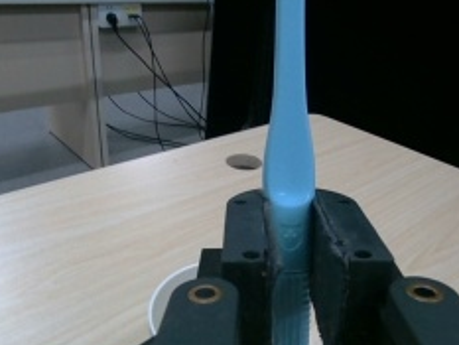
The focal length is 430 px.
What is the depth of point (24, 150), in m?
1.99
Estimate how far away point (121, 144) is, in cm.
203.5
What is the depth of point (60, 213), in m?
0.43
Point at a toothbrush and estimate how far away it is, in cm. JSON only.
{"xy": [290, 156], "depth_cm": 9.1}
